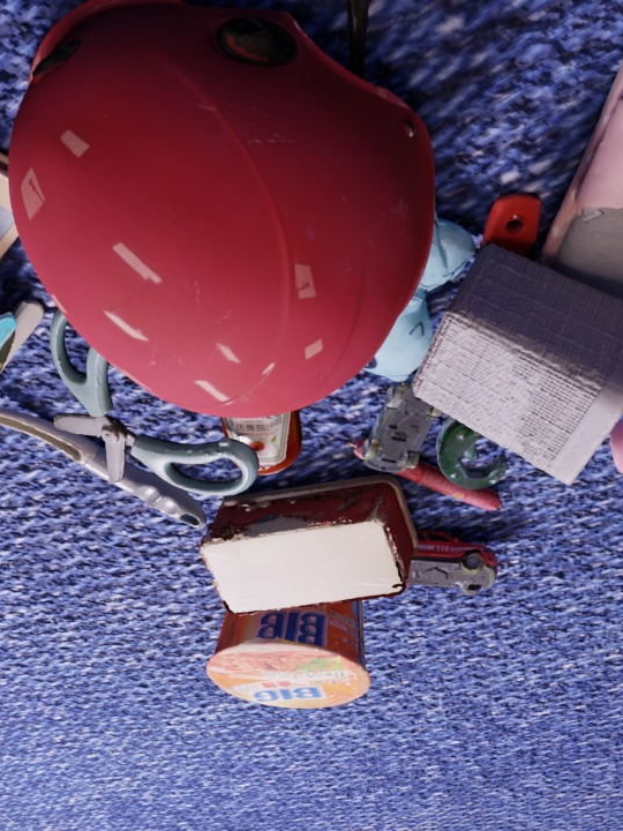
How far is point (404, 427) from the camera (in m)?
0.779
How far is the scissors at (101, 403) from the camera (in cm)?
73.9
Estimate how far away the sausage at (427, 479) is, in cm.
86.7
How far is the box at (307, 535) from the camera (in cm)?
88.9
